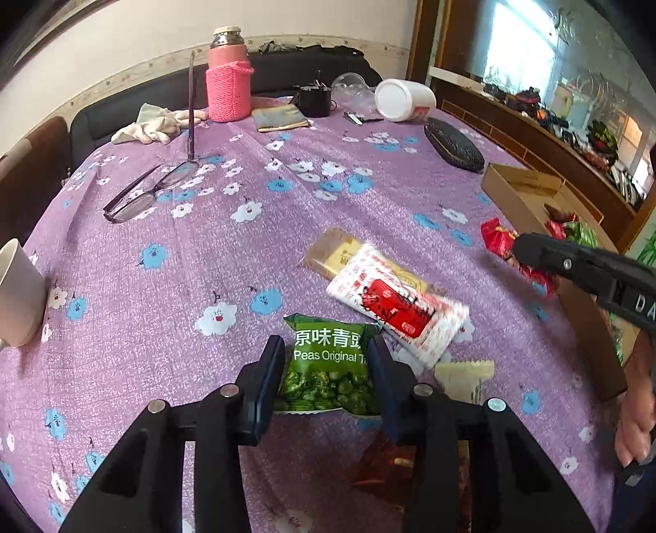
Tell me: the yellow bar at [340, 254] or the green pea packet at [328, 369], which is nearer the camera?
Of the green pea packet at [328, 369] and the yellow bar at [340, 254], the one nearer the lens is the green pea packet.

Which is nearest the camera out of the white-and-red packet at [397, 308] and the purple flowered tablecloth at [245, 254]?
For the white-and-red packet at [397, 308] versus the purple flowered tablecloth at [245, 254], closer to the camera is the white-and-red packet.

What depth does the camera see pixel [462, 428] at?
Seen from the camera, pixel [462, 428] lies at a depth of 6.2 centimetres.

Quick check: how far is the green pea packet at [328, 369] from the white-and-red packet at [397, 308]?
The distance from the green pea packet at [328, 369] to the white-and-red packet at [397, 308] is 5.2 centimetres.

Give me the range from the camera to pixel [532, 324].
From the viewpoint of this photo, pixel [532, 324] is 14.6 centimetres away.

